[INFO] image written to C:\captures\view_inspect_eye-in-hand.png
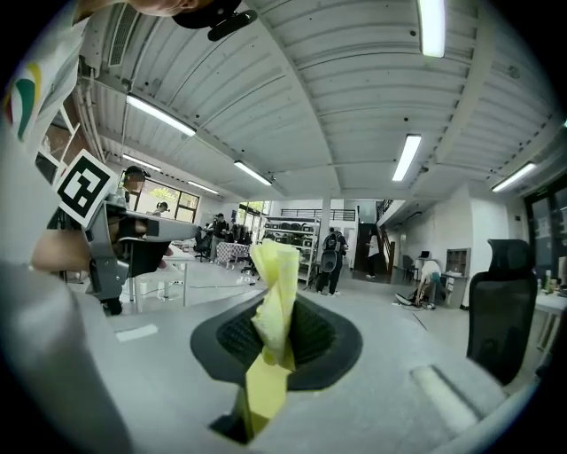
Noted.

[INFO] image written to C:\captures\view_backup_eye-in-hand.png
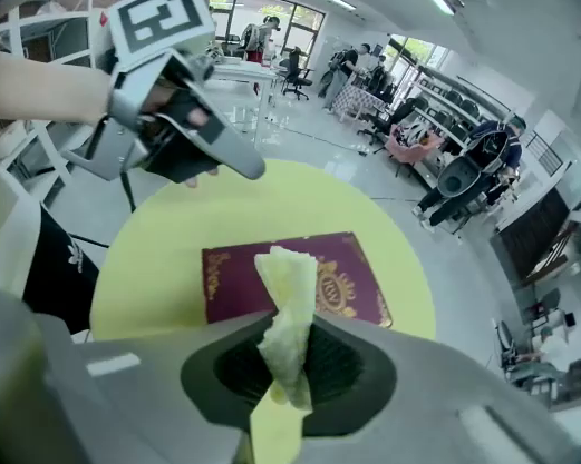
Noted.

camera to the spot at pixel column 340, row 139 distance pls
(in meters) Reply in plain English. Its depth is about 2.38 m.
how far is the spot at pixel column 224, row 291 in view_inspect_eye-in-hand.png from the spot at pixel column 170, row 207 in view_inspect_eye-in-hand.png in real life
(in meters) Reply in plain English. I get 4.44 m.
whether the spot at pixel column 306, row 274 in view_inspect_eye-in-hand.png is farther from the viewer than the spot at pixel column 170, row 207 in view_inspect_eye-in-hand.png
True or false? False.
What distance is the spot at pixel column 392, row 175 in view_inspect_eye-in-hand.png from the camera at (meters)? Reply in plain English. The camera is 2.41 m from the spot at pixel column 392, row 175 in view_inspect_eye-in-hand.png.
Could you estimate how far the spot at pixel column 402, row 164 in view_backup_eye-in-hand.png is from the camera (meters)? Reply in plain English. Depth: 2.62 m.
